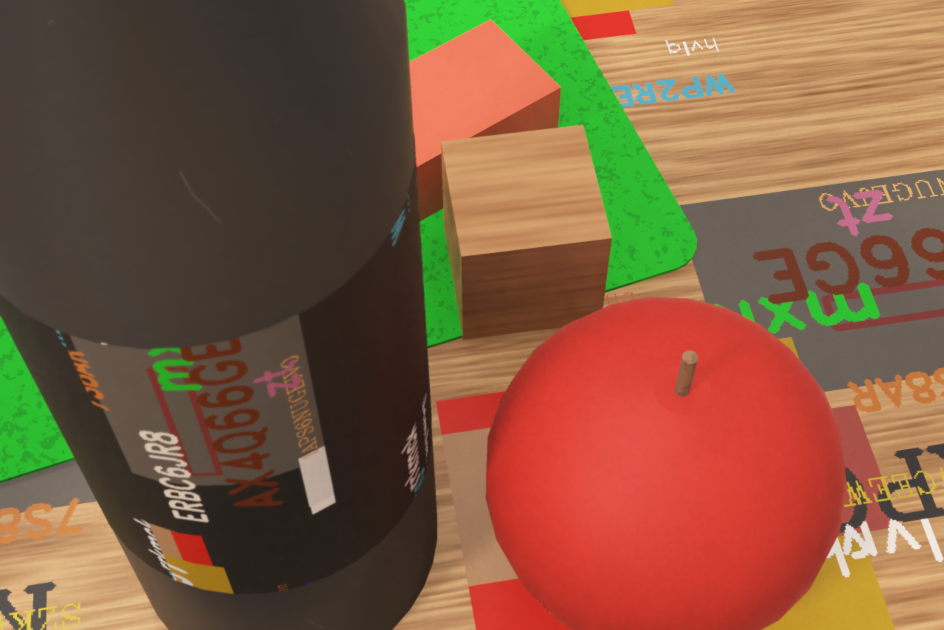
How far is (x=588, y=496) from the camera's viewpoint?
0.222 meters

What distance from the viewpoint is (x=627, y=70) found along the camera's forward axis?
1.135 ft

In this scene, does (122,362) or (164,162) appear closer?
(164,162)

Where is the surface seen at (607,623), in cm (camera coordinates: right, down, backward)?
(2.3, 5.2, -23.0)

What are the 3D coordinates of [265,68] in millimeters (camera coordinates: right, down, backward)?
(-21, -25, -140)

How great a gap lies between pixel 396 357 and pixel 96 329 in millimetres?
48

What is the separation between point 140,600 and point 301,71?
0.156 m

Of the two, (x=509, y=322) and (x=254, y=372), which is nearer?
(x=254, y=372)

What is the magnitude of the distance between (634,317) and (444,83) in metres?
0.100

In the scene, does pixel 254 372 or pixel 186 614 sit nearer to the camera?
pixel 254 372

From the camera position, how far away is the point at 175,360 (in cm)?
16.6

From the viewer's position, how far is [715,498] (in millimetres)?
219

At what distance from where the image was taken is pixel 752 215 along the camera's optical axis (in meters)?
0.320

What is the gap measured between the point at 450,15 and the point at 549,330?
99mm

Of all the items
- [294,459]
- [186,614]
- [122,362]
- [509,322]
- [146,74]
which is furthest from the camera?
[509,322]

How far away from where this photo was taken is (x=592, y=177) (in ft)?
0.937

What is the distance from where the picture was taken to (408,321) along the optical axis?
7.70 inches

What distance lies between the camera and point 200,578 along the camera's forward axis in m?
0.223

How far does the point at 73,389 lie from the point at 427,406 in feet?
0.217

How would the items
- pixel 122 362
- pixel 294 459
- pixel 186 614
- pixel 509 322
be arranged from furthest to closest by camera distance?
pixel 509 322
pixel 186 614
pixel 294 459
pixel 122 362

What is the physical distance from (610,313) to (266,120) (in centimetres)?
11.1

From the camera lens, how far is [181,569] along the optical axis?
22.2 cm

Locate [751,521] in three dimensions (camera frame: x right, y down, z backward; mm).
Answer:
(45, 33, -220)
